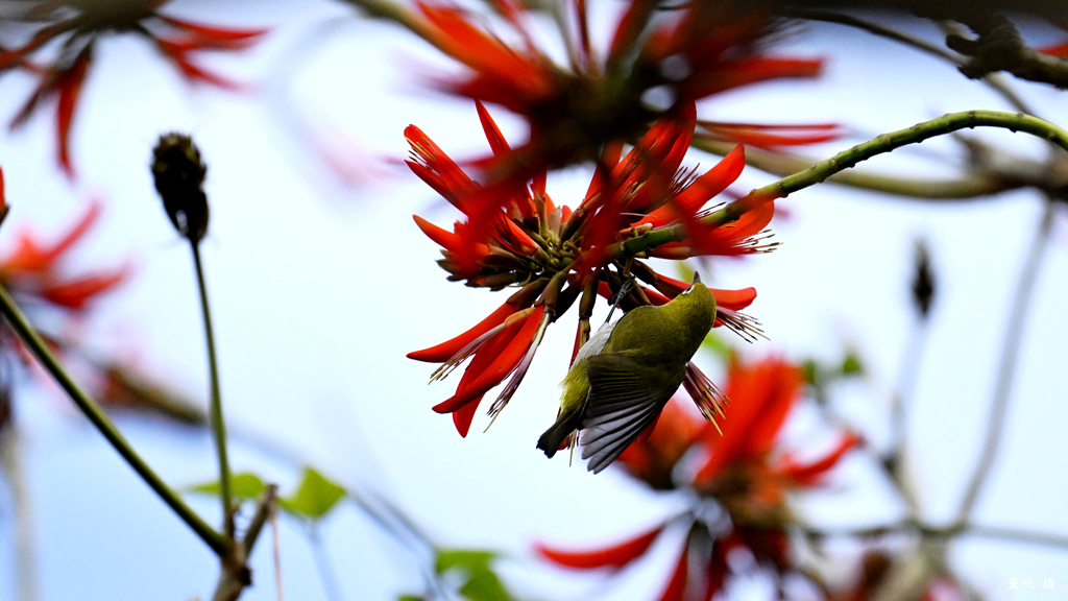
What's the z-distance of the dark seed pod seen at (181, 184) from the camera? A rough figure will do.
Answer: 56 cm
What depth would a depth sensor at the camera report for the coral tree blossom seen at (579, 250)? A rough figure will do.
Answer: 54 cm
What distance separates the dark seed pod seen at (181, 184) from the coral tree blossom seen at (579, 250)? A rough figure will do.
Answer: 18 cm
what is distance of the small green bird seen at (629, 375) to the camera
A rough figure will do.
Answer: 51 cm
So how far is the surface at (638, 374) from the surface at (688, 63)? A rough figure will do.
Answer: 13 cm
